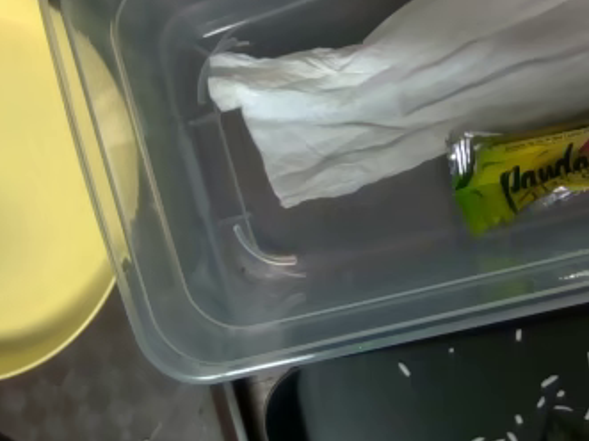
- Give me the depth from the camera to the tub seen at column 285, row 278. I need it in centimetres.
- about 25.3cm
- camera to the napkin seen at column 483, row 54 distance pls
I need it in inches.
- about 8.9in
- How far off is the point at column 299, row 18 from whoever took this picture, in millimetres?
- about 251mm
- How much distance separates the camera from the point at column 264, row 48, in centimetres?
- about 25.2cm
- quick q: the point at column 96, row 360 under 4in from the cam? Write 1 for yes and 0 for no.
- 0
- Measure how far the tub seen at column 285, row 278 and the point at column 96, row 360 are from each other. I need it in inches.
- about 3.9in
